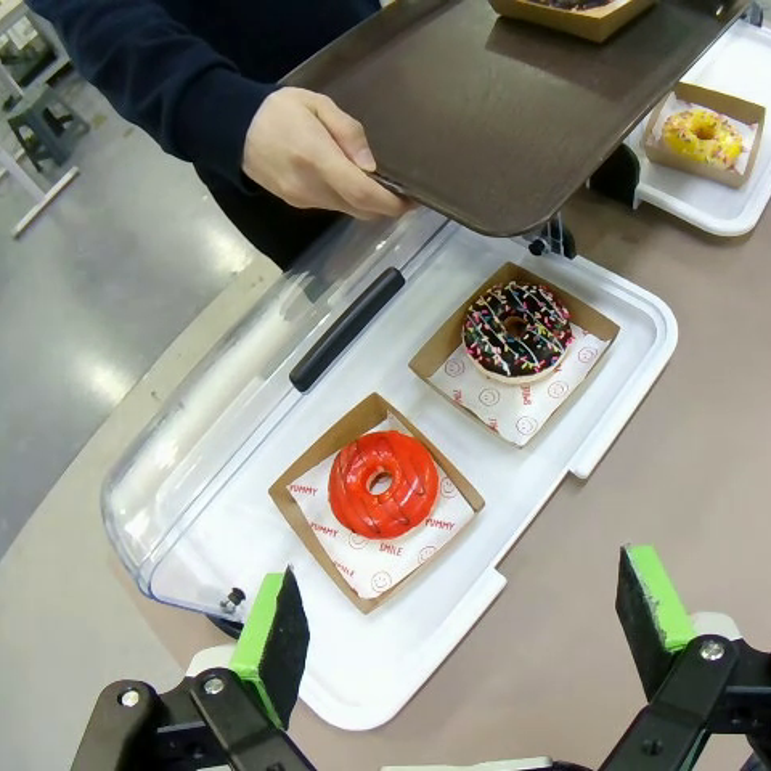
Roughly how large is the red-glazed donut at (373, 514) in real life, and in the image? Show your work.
True size ~ 8.9 cm
Opposite edges: (330, 485), (437, 485)
Apparent size = 437 - 330 = 107 px
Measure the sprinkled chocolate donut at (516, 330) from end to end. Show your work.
True size ~ 9.2 cm
Opposite edges: (481, 366), (554, 294)
Apparent size = sqrt((554 - 481)**2 + (366 - 294)**2) = 103 px
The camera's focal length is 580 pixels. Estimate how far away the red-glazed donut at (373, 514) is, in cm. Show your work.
Distance = focal length * true size / apparent size = 580 * 8.9 / 107 = 48.2 cm
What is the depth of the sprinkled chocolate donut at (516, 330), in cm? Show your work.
Distance = focal length * true size / apparent size = 580 * 9.2 / 103 = 51.8 cm
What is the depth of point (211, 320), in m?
1.851
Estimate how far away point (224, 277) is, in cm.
193.1
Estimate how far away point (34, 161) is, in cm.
257.9
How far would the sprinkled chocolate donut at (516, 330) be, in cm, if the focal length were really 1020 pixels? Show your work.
Distance = focal length * true size / apparent size = 1020 * 9.2 / 103 = 91.1 cm
